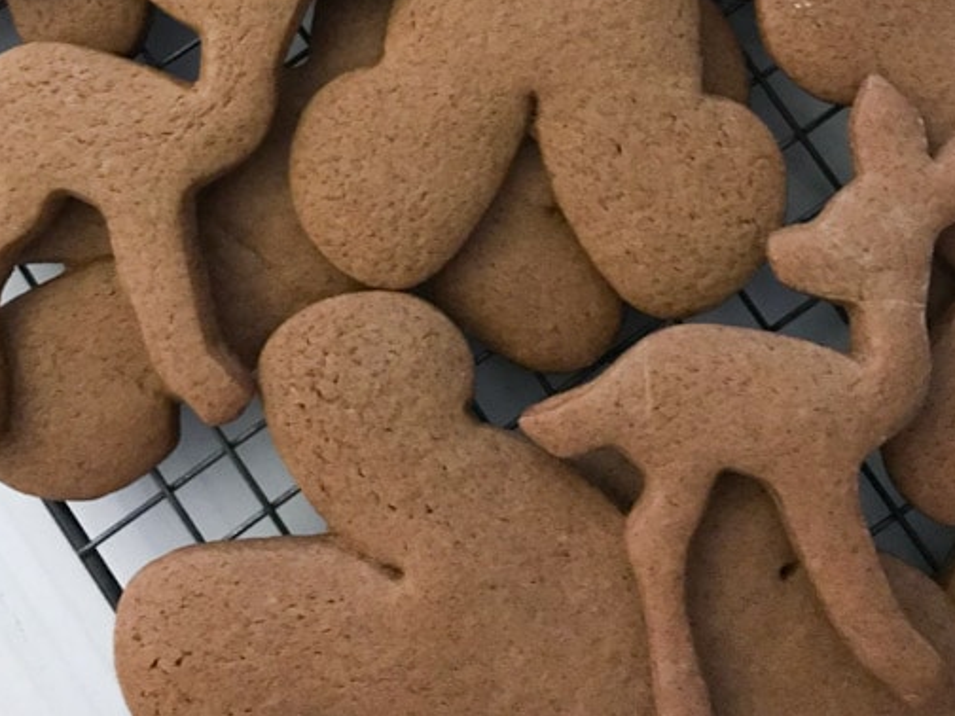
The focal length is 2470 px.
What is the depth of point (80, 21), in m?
0.338
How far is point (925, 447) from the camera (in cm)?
33.1
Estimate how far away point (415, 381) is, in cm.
32.3
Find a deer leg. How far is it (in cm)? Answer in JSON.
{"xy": [671, 622], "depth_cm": 31.6}
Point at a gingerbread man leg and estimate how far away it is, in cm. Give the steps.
Pixel: (662, 186)
Endpoints: (558, 89), (753, 271)
Size in the image = √((753 − 558)² + (271 − 89)²) = 267 px
Real size ≈ 3.5 cm
Depth = focal length × real size / size in the image = 2470 × 3.5 / 267 = 32.4 cm
